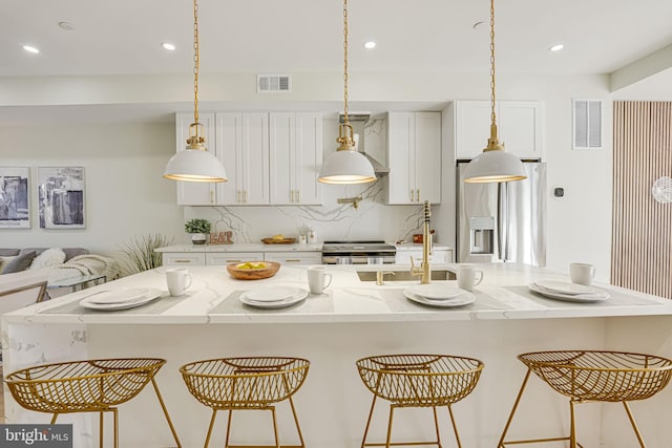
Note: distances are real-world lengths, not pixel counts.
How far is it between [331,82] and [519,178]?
90.6 inches

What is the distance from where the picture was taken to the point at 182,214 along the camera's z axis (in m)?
4.28

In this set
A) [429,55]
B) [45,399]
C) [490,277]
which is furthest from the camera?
[429,55]

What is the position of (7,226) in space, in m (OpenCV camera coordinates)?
(-4.37, 0.03, 4.30)

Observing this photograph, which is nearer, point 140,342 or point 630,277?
point 140,342

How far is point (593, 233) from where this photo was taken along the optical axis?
140 inches

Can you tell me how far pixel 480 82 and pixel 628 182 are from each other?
2.23 metres

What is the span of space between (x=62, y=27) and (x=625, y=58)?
5017 millimetres

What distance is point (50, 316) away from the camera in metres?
1.20

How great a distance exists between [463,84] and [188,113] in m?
3.01

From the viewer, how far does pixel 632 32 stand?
107 inches

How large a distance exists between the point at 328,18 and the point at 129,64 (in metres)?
2.07

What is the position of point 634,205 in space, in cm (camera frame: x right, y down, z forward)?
(352, -22, 381)

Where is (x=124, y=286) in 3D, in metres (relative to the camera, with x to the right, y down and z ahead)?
(-1.07, 0.32, 1.64)

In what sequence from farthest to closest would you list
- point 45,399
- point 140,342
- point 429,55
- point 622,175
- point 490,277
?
1. point 622,175
2. point 429,55
3. point 490,277
4. point 140,342
5. point 45,399

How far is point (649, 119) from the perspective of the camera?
3807 mm

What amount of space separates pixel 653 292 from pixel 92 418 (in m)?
5.41

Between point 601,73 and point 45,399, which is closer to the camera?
point 45,399

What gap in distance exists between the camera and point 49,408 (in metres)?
1.14

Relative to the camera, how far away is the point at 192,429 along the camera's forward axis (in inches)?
62.6

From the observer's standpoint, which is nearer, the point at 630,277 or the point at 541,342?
the point at 541,342

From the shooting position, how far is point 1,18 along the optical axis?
2.45m

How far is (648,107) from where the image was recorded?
12.5 ft
